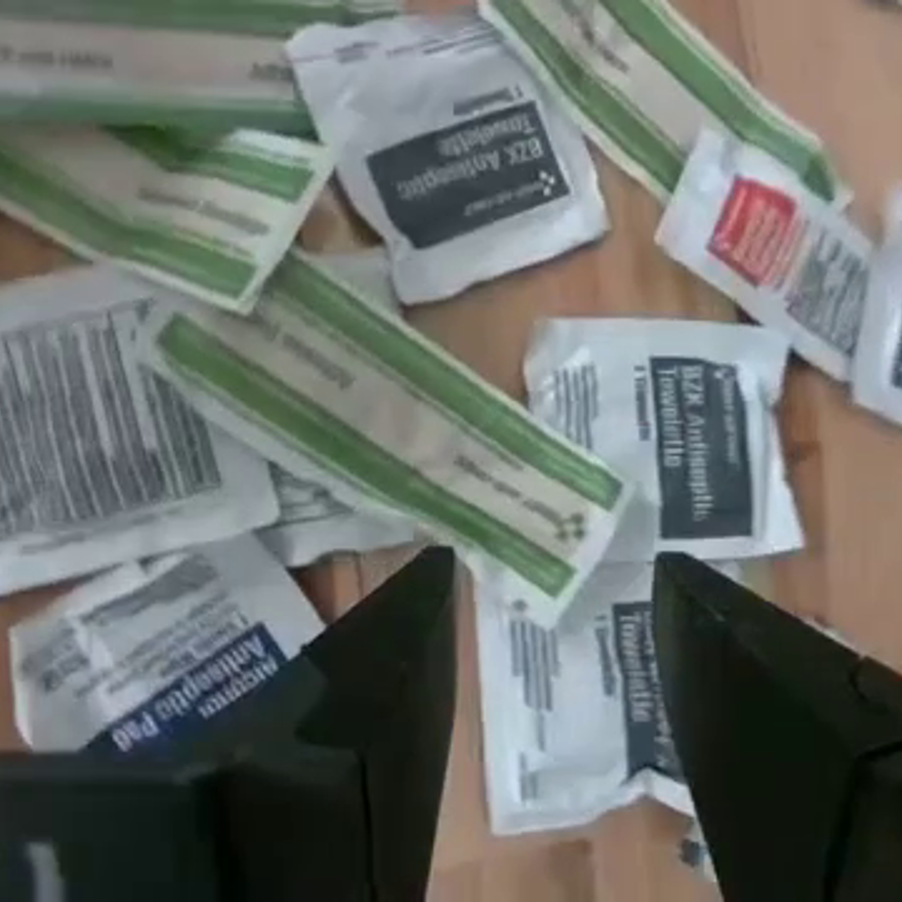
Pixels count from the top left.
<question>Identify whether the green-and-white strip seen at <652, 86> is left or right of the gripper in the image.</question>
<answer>That's right.</answer>
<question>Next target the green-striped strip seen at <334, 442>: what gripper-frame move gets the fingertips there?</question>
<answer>It needs 4.0 cm to the left, 0.8 cm up and 4.1 cm forward.</answer>
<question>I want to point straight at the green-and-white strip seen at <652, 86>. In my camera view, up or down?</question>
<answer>Go up to aim at the green-and-white strip seen at <652, 86>.</answer>
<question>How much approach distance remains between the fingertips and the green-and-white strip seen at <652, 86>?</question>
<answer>The green-and-white strip seen at <652, 86> is 8.5 cm ahead.</answer>
